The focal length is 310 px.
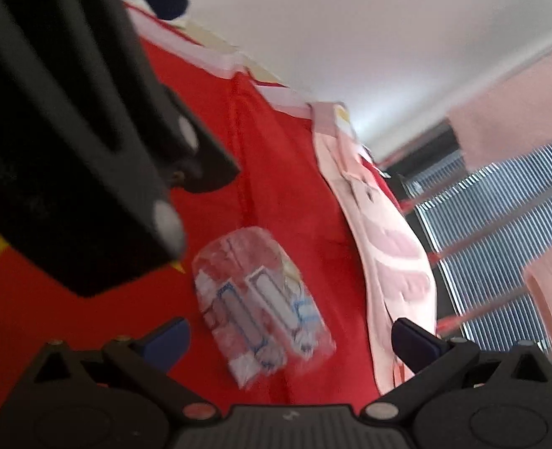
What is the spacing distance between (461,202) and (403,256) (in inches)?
9.79

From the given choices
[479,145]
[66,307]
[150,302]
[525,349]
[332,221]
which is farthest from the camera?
[479,145]

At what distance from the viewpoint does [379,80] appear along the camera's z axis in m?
0.653

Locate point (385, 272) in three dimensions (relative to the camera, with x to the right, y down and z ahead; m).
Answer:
(0.148, 0.064, 0.400)

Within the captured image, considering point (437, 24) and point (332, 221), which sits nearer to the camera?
point (332, 221)

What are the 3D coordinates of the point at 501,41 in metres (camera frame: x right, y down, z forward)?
(0.558, -0.483, 0.531)

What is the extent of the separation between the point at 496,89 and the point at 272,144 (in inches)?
17.00

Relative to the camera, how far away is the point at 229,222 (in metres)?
0.270

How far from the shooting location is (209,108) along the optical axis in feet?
1.121

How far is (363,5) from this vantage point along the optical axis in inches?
19.11

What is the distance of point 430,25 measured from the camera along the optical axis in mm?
519

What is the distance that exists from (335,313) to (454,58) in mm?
692

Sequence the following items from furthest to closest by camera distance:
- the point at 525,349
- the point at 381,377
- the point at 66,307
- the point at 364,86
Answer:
the point at 364,86 → the point at 381,377 → the point at 66,307 → the point at 525,349

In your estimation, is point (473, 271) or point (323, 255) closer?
point (323, 255)

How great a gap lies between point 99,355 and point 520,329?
66.0 centimetres

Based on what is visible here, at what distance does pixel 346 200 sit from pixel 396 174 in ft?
1.229

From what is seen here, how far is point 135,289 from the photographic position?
17.6 centimetres

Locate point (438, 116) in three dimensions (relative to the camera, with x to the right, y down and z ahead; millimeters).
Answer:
(428, -296, 715)

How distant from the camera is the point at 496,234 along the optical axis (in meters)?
0.497

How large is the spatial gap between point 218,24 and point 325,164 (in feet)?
1.120

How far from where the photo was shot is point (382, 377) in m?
0.312

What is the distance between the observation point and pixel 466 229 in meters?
0.558

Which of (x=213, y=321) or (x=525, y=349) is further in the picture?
(x=213, y=321)
